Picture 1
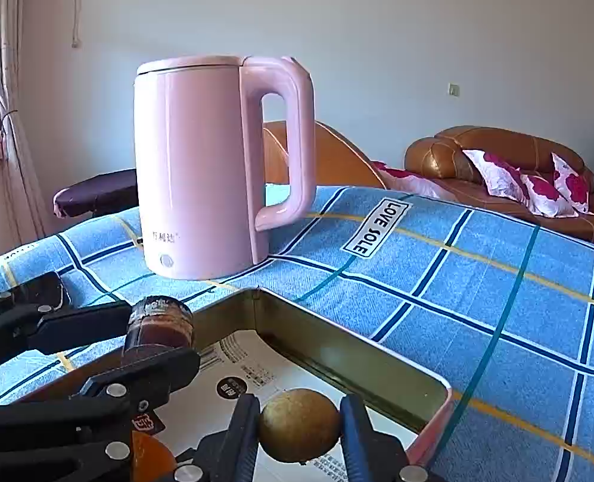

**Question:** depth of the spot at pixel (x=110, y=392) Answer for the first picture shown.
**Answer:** 10.2 centimetres

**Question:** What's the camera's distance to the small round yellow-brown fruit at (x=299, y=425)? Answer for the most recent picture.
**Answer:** 9.9 centimetres

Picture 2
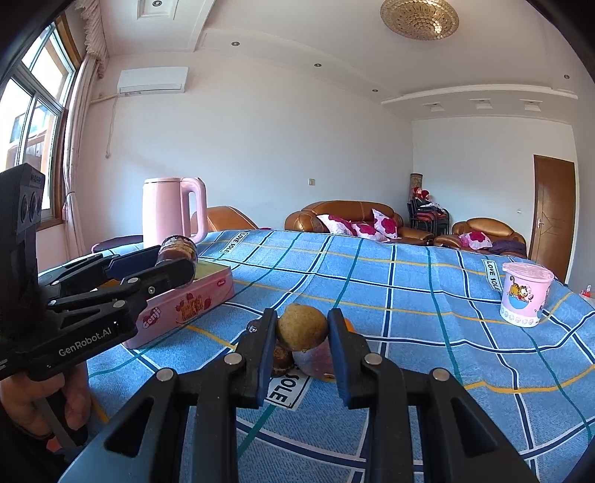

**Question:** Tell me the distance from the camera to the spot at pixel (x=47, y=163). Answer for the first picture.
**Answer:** 187.1 centimetres

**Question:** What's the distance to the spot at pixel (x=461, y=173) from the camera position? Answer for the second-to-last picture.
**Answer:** 213.4 centimetres

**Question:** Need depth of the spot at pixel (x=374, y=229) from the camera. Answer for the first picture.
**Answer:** 38.3 centimetres

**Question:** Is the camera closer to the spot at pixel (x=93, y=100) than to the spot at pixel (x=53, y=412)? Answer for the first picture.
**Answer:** no

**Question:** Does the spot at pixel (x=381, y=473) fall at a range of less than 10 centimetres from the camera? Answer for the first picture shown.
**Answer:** yes

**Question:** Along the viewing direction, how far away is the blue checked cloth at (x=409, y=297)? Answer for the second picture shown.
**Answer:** 33.9 centimetres

